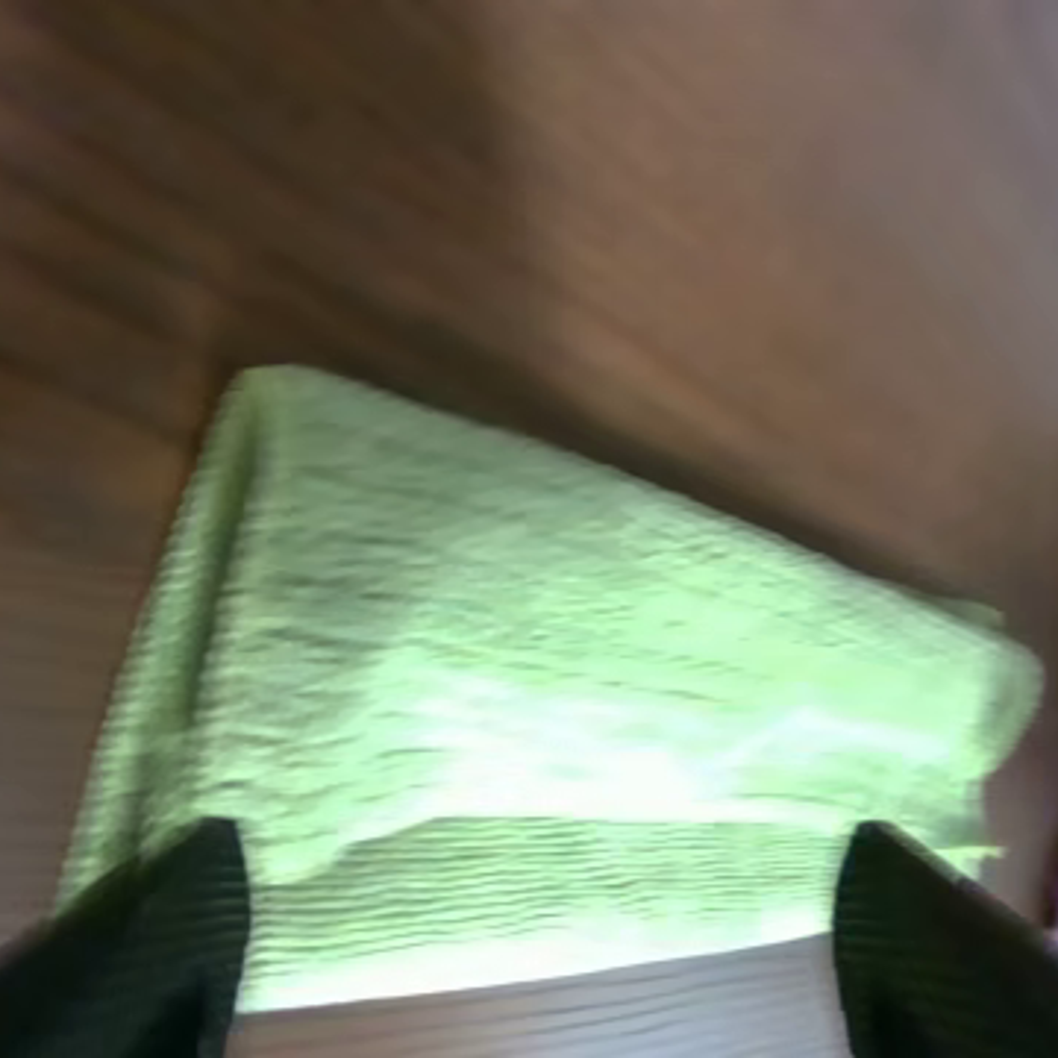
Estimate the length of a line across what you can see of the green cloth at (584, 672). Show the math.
Actual span: about 10.7 cm
Edge pixels: (478, 984), (649, 486)
Apparent span = sqrt((649 - 478)^2 + (984 - 486)^2) = 527 px
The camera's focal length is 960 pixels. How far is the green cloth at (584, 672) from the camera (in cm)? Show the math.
Distance = focal length * actual span / apparent span = 960 * 10.7 / 527 = 19.5 cm
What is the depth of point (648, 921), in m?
0.22
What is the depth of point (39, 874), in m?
0.15
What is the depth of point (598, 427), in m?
0.22
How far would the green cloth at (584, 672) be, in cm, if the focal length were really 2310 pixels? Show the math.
Distance = focal length * actual span / apparent span = 2310 * 10.7 / 527 = 46.9 cm
